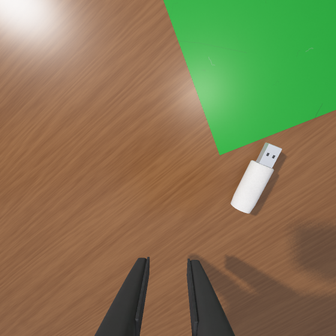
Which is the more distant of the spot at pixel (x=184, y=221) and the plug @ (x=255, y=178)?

spot at pixel (x=184, y=221)

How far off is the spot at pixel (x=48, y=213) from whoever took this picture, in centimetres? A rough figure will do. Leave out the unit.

14

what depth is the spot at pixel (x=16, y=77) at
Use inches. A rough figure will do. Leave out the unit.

5

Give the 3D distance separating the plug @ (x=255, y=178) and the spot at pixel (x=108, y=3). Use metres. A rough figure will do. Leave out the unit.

0.12

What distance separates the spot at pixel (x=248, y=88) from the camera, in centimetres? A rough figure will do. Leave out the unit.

11

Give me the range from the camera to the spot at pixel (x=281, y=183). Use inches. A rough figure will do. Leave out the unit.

5

